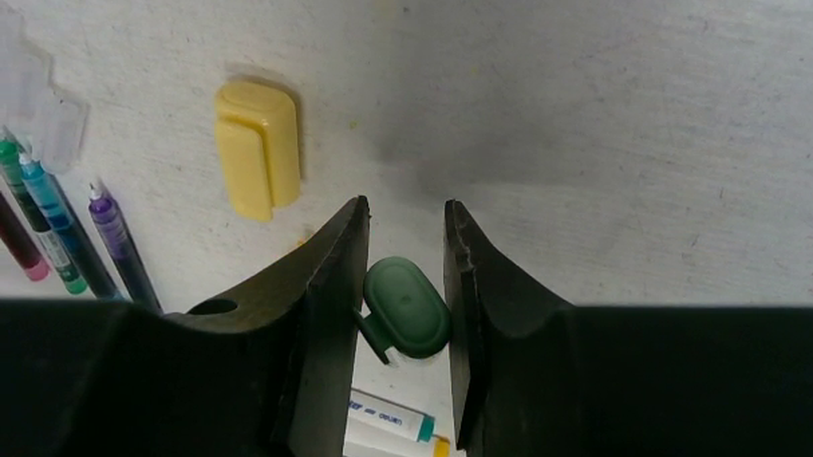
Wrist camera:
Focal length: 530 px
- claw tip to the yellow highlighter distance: 50 millimetres.
